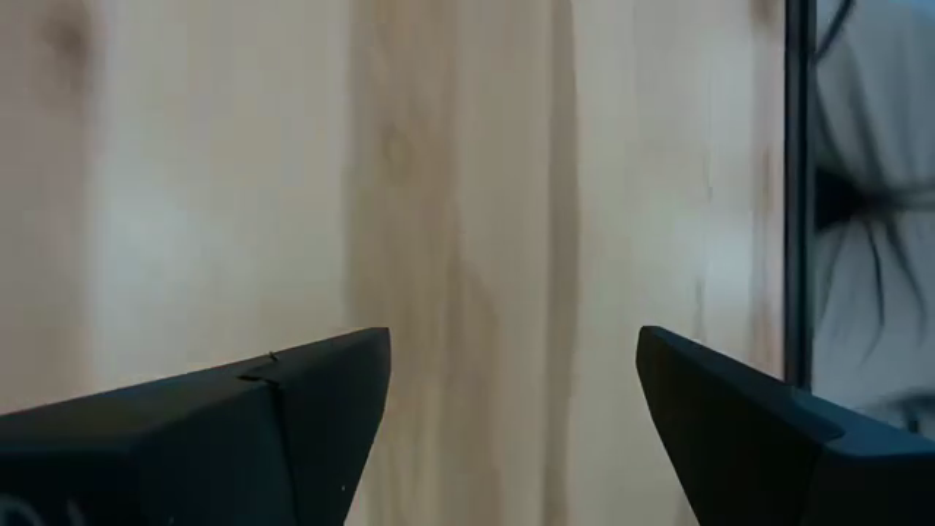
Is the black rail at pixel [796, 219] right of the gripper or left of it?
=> right
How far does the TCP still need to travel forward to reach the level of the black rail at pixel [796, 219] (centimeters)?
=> 15.7cm
